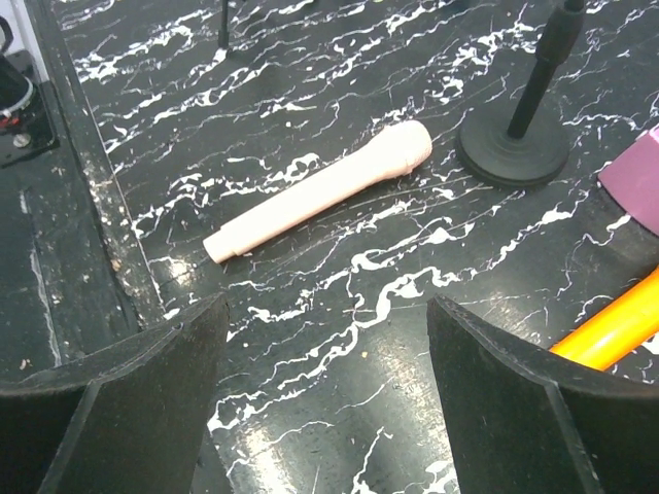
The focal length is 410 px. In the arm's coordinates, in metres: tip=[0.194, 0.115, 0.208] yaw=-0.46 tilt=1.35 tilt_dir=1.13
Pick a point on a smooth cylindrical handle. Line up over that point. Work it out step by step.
Smooth cylindrical handle: pixel (404, 144)
Going straight down, the gripper lands at: (346, 391)
Offset right in the image ≈ 0.058 m
Offset up in the image ≈ 0.211 m
Image right, in the arm's axes = (cos(yaw), sin(yaw)) = (cos(-0.46), sin(-0.46)) = (0.896, -0.444)
Image up, in the arm's axes = (-sin(yaw), cos(yaw)) = (0.444, 0.896)
Move = offset right × image right + offset up × image up = 0.058 × (0.896, -0.444) + 0.211 × (0.444, 0.896) = (0.146, 0.163) m
New position = tip + move = (0.194, 0.115) + (0.146, 0.163) = (0.340, 0.278) m
Length of the move = √(0.146² + 0.163²) = 0.219 m
Lined up before the move (within 0.02 m)? 0.219 ≥ 0.02, so no
